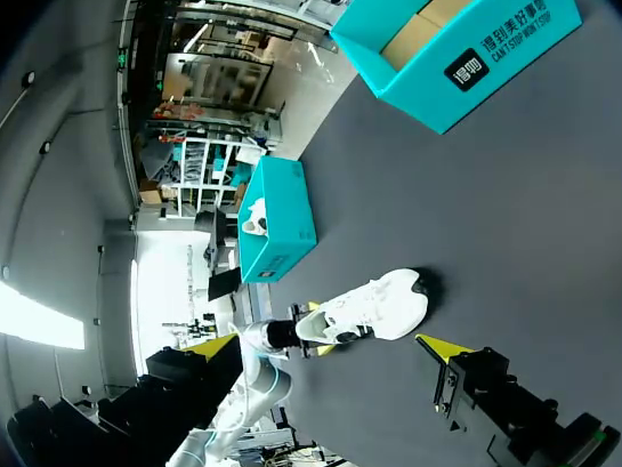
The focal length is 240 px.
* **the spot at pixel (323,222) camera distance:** 2.1 feet
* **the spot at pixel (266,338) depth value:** 1.7 feet
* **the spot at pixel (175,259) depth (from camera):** 14.3 feet
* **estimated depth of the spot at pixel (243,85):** 15.3 feet
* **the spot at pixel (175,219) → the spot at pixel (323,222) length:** 16.6 feet
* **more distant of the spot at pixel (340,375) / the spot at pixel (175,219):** the spot at pixel (175,219)
